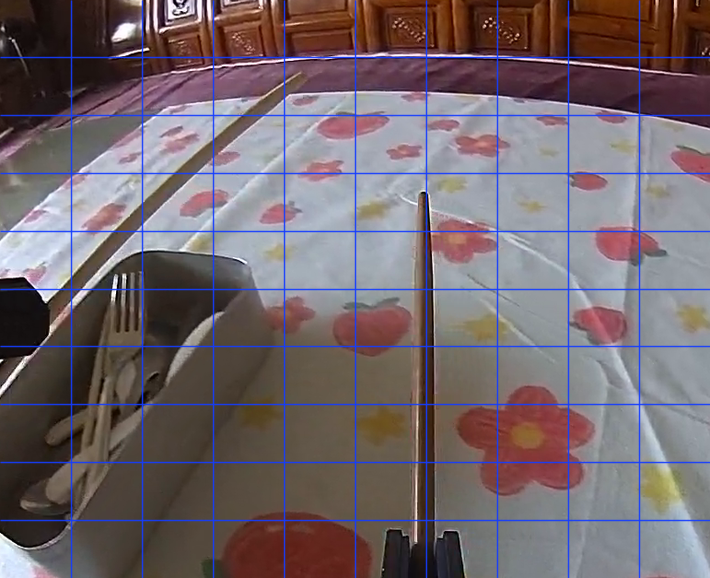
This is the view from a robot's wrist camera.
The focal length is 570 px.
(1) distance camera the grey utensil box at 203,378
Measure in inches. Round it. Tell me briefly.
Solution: It's roughly 12 in from the lens.
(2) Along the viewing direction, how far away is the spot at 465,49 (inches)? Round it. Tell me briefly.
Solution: Approximately 49 in.
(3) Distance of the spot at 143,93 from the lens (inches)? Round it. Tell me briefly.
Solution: 57 in.
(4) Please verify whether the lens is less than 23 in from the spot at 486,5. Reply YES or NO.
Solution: NO.
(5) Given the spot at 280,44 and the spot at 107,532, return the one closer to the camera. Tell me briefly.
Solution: Looks like the spot at 107,532.
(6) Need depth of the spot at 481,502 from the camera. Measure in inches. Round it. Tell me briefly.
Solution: I'd estimate 10 in.
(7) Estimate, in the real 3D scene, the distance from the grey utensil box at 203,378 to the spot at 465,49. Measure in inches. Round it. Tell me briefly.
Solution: Looks like 46 in.
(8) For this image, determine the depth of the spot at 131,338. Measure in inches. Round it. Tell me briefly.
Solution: Its depth is about 14 in.
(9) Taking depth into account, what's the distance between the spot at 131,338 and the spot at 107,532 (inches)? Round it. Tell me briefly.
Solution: Around 6 in.
